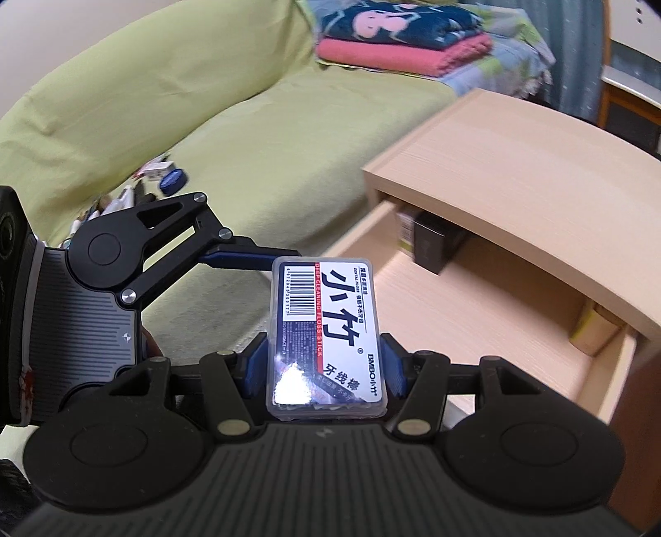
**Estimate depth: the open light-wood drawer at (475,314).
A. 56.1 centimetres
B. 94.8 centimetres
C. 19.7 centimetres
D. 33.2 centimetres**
D. 33.2 centimetres

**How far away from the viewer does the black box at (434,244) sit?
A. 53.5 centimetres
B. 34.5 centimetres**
B. 34.5 centimetres

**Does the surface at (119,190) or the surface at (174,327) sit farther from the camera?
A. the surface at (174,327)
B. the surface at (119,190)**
B. the surface at (119,190)

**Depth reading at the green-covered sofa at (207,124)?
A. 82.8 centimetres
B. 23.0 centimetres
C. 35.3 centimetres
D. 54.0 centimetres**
A. 82.8 centimetres

